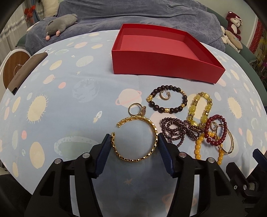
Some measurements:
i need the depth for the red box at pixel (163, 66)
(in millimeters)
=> 164 mm
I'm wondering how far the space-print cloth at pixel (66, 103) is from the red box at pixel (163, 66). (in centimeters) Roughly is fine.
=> 18 cm
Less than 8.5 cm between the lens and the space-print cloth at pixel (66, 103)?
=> No
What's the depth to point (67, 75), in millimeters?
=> 184 mm
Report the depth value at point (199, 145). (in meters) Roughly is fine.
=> 0.11 m
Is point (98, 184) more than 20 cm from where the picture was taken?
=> No
